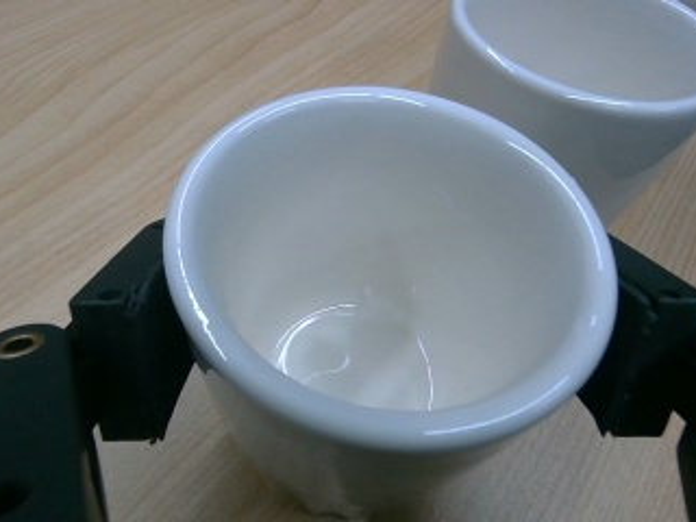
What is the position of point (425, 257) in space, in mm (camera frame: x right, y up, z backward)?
(16, 1, -99)

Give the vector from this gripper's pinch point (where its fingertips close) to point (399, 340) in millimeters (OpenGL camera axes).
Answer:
(10, -23, -4)

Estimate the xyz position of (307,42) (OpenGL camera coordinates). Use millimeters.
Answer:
(-19, 102, -220)

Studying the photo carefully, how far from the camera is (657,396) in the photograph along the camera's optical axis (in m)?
0.076

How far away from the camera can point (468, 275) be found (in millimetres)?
93

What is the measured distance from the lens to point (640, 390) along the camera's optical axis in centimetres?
7.6

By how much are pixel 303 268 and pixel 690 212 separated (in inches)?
6.32

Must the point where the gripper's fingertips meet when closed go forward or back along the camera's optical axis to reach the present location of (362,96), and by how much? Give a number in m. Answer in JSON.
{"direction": "back", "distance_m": 0.023}

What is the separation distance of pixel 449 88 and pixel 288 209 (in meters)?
0.051

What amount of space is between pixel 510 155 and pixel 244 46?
0.171m

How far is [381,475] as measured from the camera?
2.56 inches

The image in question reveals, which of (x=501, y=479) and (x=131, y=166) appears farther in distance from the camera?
(x=131, y=166)

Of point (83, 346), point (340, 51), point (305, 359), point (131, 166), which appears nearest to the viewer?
point (83, 346)

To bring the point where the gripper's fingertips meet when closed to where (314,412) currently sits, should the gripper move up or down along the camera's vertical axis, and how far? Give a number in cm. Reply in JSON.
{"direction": "down", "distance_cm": 2.2}

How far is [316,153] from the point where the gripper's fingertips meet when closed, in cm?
2.5

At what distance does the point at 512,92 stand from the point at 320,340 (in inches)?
2.69

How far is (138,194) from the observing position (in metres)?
0.157

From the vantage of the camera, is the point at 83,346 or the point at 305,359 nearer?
the point at 83,346

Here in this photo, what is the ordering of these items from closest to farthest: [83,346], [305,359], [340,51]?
[83,346] < [305,359] < [340,51]

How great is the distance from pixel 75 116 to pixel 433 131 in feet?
0.502

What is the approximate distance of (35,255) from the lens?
0.457ft

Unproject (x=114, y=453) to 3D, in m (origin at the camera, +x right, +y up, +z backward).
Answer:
(-0.056, -0.046, -0.110)

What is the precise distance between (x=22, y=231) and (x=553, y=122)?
0.152 m

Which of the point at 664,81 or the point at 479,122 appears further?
the point at 664,81

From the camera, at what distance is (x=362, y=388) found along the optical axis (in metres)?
0.107

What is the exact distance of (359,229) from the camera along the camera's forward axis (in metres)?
0.104

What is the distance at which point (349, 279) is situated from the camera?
4.26 inches
